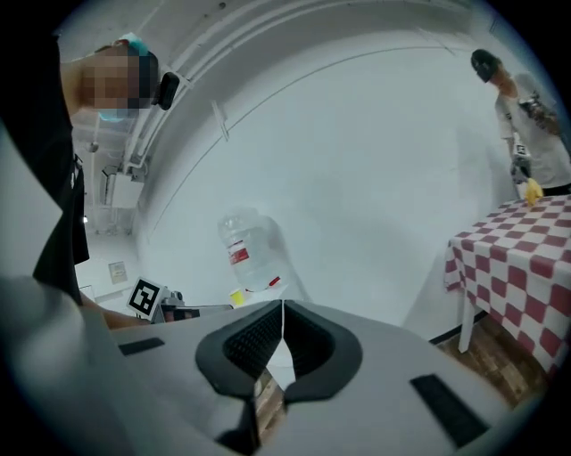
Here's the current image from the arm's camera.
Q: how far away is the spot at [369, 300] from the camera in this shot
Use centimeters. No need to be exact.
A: around 64 centimeters
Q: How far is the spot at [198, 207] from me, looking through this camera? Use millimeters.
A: around 1161 millimeters
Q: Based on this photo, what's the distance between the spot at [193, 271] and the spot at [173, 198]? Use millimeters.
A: around 950 millimeters
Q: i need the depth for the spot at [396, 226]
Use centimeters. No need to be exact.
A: around 57 centimeters
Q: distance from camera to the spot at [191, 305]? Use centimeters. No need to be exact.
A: around 144 centimeters
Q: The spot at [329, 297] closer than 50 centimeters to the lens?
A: nope
